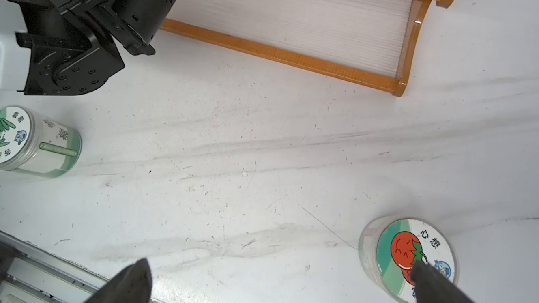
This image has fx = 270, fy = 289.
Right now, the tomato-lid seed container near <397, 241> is 234 mm from the gripper tips.
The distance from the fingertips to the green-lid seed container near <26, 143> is 428 mm.
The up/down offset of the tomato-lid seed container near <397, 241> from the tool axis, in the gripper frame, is 141 mm down.
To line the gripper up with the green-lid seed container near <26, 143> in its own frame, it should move 337 mm left and 94 mm down.
